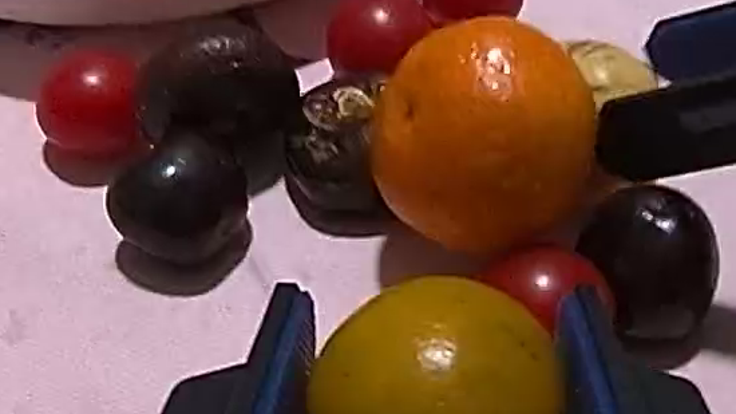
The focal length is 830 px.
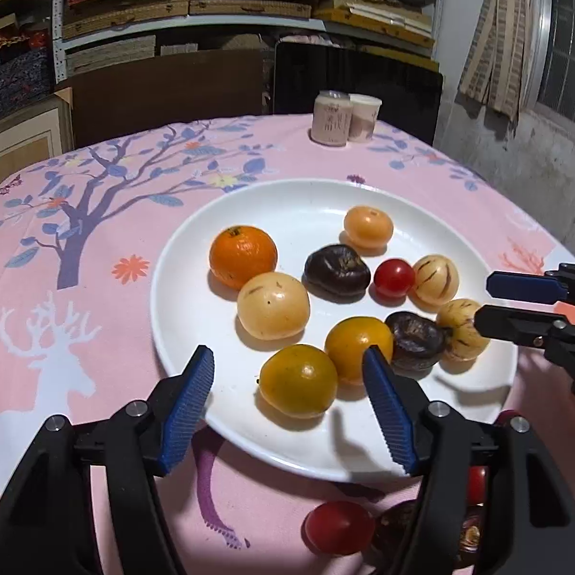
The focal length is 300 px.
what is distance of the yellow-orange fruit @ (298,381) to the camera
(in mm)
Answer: Roughly 125 millimetres.
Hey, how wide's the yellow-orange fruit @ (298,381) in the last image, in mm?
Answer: Roughly 37 millimetres.
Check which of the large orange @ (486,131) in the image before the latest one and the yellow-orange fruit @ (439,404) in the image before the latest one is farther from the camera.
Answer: The large orange.
